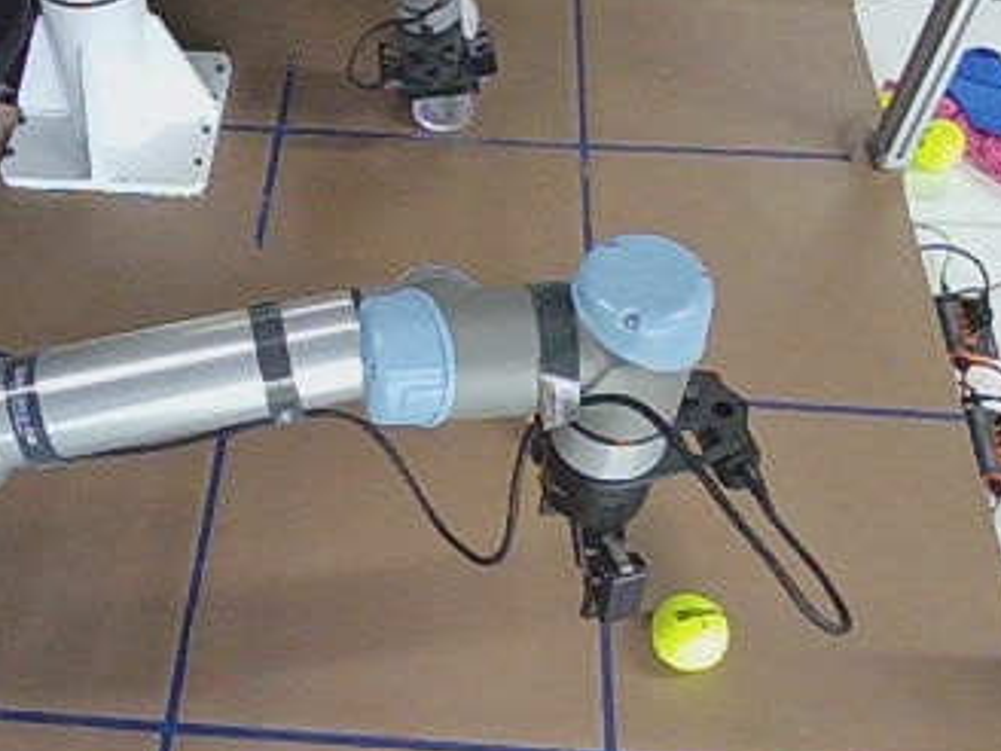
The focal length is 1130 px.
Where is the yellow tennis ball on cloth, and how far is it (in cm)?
(941, 145), 155.1 cm
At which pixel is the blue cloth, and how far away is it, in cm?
(987, 90), 164.7 cm
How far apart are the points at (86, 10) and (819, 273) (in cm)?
90.7
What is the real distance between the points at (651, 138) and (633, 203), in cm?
12.3
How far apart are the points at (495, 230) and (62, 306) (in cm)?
52.4
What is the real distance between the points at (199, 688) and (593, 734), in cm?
36.2
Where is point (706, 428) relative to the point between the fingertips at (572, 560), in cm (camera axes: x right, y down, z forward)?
6.7, -10.3, -12.8
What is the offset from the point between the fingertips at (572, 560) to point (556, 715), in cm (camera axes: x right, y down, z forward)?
1.3, 16.3, 16.1
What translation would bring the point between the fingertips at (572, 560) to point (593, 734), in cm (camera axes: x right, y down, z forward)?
4.5, 17.7, 15.2
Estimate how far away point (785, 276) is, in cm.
133.9
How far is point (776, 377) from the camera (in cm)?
125.1
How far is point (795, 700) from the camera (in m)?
1.037
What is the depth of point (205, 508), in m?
1.153
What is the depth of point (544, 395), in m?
0.622
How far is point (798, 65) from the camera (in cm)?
155.8
